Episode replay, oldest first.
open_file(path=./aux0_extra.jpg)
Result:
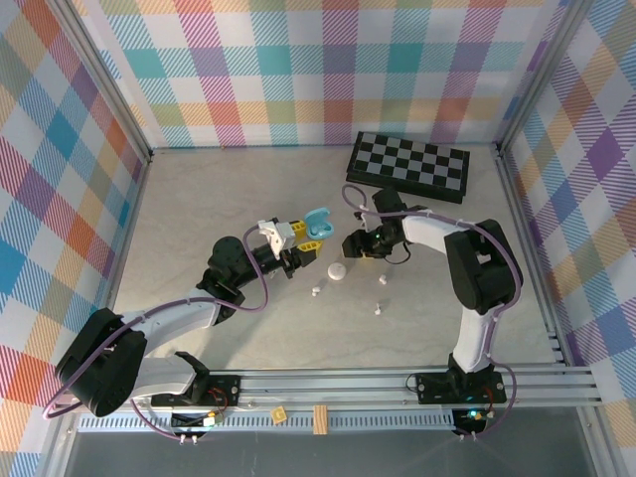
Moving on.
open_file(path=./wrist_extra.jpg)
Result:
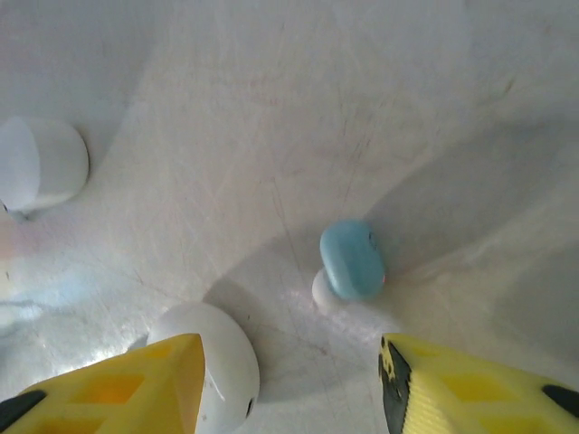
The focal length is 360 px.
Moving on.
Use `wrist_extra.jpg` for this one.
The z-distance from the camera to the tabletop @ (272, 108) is 110 millimetres.
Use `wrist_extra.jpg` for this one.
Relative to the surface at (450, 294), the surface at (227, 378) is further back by 28 millimetres.
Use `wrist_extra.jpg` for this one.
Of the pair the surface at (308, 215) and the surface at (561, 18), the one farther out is the surface at (308, 215).
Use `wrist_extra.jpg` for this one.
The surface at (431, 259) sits 91 millimetres from the camera.
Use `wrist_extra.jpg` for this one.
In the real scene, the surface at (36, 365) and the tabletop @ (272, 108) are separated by 278 millimetres, point to point.
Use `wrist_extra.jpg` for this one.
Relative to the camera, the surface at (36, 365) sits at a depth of 263 millimetres.
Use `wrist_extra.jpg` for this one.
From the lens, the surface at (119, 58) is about 149 millimetres away.
